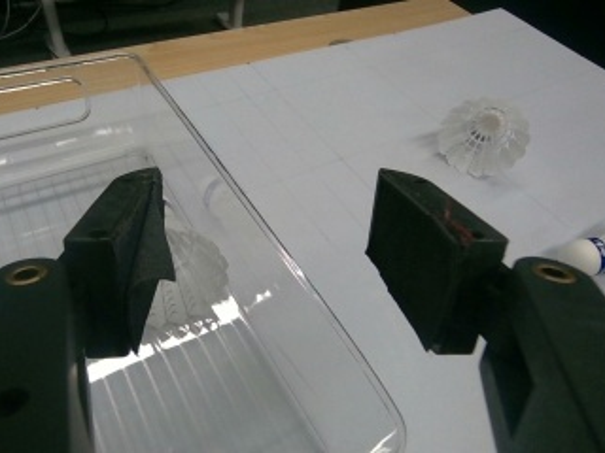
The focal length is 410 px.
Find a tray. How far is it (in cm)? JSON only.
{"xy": [248, 378], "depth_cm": 21.3}
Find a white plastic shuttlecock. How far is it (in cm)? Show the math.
Position in the image: (483, 138)
Edges: (484, 99), (484, 176)
Size in pixels = 176 − 99 = 77 px
Actual size ≈ 6.2 cm
Distance = focal length × actual size ÷ size in pixels = 410 × 6.2 ÷ 77 = 33.0 cm
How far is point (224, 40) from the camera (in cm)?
46.6
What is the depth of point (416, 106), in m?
0.395
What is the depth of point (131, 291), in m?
0.085
